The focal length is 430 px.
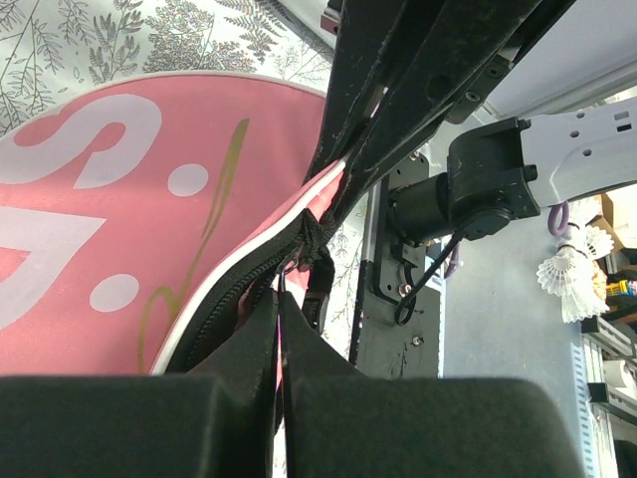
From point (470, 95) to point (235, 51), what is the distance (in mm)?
284

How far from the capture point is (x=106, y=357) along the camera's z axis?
0.144 metres

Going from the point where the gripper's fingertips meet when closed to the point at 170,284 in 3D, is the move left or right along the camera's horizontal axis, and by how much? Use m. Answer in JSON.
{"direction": "left", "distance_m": 0.044}

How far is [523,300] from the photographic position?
0.637 m

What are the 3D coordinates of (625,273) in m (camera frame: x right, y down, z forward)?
(2.395, 0.271, 3.515)

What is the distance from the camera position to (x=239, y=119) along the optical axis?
220mm

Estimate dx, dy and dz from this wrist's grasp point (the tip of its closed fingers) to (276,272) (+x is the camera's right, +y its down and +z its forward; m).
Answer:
(0.000, -0.010, -0.010)

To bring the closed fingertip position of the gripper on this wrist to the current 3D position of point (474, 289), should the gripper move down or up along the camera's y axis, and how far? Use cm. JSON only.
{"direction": "down", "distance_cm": 4.3}

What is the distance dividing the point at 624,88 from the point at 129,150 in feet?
2.378

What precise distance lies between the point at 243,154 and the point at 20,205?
0.114 meters

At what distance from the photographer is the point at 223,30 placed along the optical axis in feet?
1.279

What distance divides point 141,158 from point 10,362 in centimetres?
11.2

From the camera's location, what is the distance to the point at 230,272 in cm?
12.2

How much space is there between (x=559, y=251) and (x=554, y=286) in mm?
72

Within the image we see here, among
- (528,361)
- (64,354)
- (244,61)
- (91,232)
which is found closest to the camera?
(64,354)

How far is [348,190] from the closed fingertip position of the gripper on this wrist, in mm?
50

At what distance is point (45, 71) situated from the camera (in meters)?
0.275

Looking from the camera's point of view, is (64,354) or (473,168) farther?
(473,168)

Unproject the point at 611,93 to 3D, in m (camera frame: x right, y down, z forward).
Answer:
(0.437, -0.218, 0.673)

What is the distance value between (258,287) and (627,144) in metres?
0.316

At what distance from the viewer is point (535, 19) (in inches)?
5.82

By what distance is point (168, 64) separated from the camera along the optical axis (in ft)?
1.119

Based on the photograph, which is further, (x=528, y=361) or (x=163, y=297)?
(x=528, y=361)

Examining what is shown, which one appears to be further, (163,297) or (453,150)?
(453,150)

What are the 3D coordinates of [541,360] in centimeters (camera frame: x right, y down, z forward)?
(31.5, 17.3, 62.7)

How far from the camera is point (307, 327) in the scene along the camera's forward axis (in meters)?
0.107

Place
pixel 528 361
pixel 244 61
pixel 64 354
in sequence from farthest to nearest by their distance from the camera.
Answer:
pixel 528 361 → pixel 244 61 → pixel 64 354
